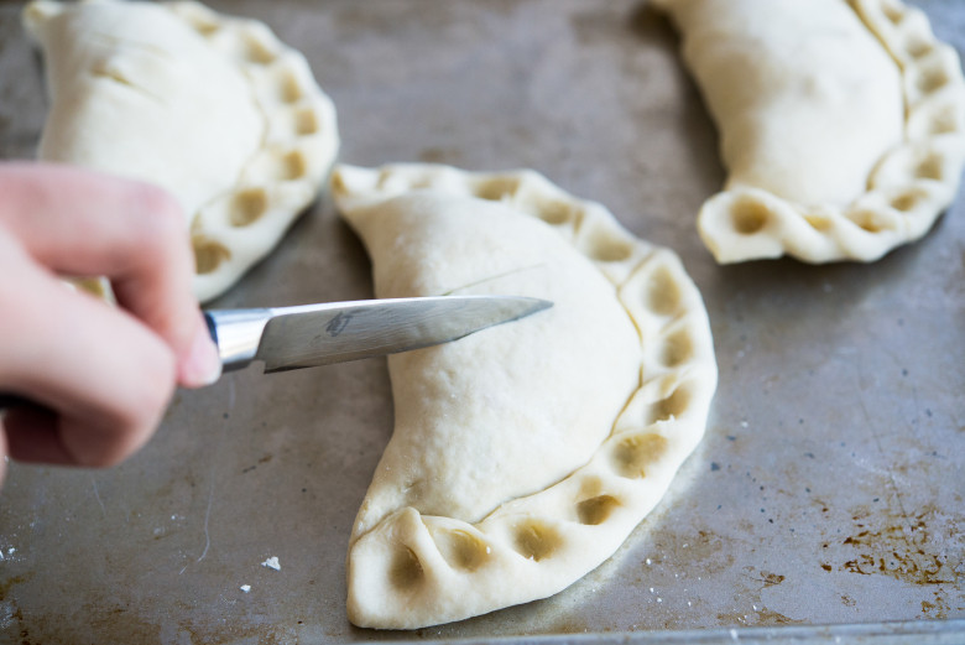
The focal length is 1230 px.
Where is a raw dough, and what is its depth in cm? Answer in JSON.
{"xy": [517, 391], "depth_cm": 38.6}
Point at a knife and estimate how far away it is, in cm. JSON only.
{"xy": [355, 328], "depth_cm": 36.1}
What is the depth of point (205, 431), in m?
0.42
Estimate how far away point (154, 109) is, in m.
0.47
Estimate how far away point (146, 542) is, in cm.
38.7
